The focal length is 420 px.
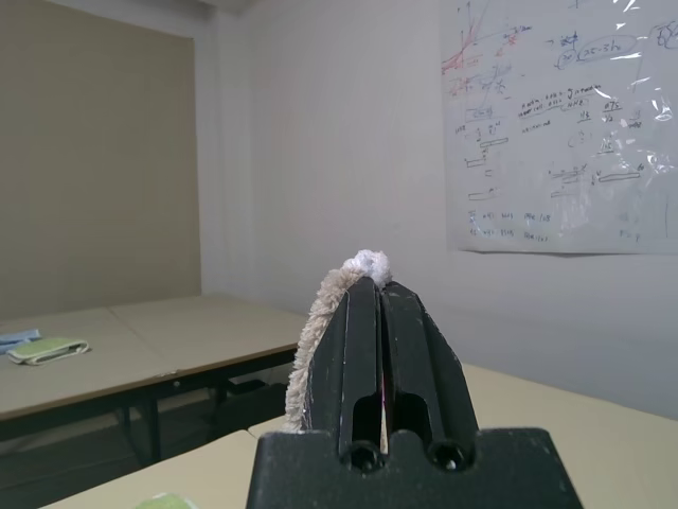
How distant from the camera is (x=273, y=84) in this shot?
7.253 ft

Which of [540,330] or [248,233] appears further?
[248,233]

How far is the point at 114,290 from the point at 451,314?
162.0 cm

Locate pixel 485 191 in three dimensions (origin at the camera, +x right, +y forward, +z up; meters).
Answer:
(0.484, 1.318, 0.206)

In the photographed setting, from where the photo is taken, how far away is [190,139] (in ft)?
7.566

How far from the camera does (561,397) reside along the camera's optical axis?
0.873m

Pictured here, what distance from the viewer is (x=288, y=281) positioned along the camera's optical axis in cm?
216.7

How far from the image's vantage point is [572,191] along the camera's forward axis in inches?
44.20

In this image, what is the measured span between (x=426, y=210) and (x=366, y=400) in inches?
57.69

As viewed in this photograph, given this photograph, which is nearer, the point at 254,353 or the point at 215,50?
the point at 254,353

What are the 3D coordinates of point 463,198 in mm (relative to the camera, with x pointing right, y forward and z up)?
(432, 1383, 191)

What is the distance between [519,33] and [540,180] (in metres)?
0.451

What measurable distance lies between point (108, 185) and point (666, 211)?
2.186 meters

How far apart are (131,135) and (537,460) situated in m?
2.386

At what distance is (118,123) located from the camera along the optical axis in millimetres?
2058

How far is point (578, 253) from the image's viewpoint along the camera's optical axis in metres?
1.117

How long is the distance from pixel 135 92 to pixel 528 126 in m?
1.889

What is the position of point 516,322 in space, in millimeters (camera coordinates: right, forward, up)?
(553, 1253, -202)

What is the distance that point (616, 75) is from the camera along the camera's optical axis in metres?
1.039

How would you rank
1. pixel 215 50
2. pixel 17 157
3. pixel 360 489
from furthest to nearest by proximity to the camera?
1. pixel 215 50
2. pixel 17 157
3. pixel 360 489

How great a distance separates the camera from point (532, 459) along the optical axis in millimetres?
64

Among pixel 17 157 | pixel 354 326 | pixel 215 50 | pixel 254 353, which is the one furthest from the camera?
pixel 215 50

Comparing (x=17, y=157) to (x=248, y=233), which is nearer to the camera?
(x=17, y=157)
